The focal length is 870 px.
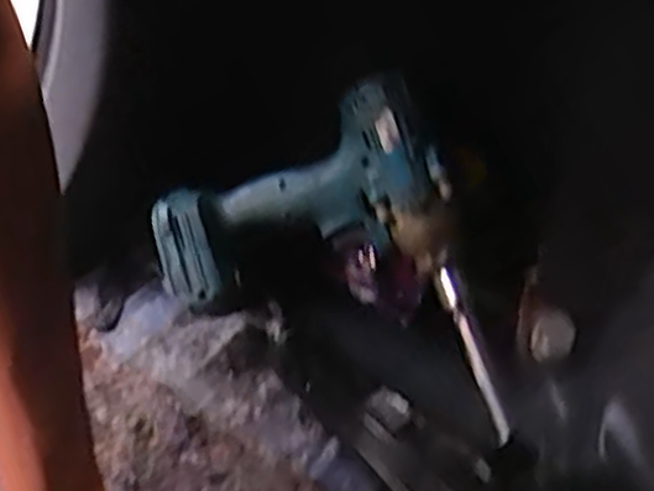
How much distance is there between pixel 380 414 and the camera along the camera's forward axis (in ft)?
1.774

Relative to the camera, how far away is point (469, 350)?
545mm

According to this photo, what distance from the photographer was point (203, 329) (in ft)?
2.013

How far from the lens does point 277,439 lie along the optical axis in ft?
1.874

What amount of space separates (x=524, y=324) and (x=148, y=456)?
0.251m

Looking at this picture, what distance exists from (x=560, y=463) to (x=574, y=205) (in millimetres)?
217

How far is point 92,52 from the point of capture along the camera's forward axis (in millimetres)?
526

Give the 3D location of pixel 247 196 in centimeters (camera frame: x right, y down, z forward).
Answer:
(-5.4, -3.4, 59.4)

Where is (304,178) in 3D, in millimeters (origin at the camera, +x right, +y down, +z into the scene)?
(-15, -44, 573)

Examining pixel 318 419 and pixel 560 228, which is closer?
pixel 560 228

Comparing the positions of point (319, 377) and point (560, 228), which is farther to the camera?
point (319, 377)

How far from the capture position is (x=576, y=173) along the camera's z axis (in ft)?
1.320

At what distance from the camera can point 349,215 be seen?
561mm

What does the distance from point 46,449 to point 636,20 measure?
33.4 centimetres

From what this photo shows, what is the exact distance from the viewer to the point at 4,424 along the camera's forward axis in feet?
1.391

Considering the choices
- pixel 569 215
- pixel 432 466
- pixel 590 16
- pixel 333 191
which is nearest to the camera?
pixel 590 16

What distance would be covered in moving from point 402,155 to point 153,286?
212 mm

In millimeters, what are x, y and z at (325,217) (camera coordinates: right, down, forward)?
(-1, -19, 568)

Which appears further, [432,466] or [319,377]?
[319,377]

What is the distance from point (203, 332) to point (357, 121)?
18.5 cm

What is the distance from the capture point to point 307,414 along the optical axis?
576 mm

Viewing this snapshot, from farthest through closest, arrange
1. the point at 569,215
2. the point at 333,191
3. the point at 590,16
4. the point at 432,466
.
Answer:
the point at 333,191 → the point at 432,466 → the point at 569,215 → the point at 590,16

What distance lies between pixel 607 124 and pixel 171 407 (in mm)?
334
